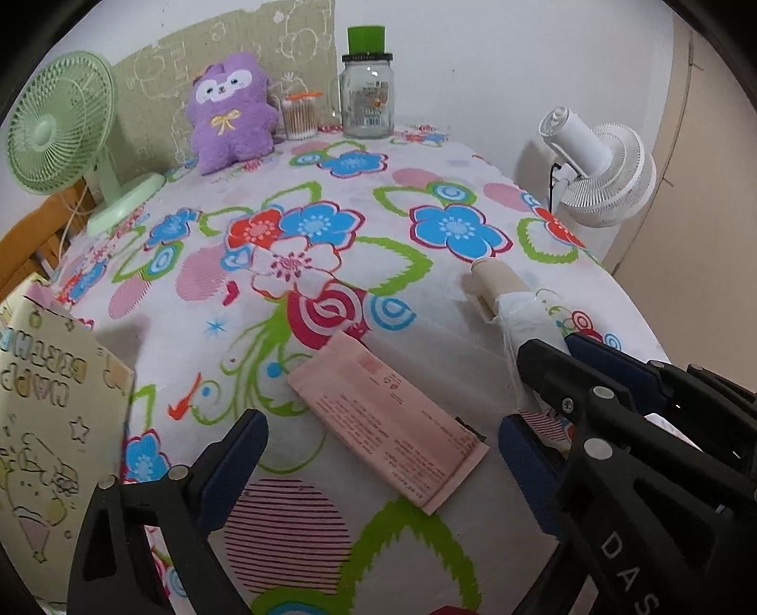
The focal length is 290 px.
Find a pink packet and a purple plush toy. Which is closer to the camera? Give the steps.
Pink packet: pixel (421, 451), depth ~ 11.3 cm
Purple plush toy: pixel (230, 114), depth ~ 28.2 cm
Depths: 11.3 < 28.2
Closer: pink packet
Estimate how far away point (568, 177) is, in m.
0.470
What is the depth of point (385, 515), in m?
0.103
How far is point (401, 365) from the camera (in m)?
0.144
